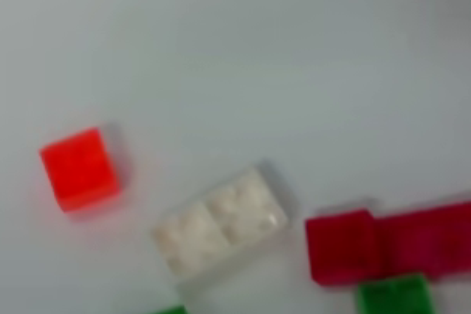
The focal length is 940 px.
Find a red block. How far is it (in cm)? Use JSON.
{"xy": [76, 161], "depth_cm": 23.8}
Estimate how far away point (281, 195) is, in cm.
24.6
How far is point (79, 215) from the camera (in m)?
0.246
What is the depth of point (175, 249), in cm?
24.2
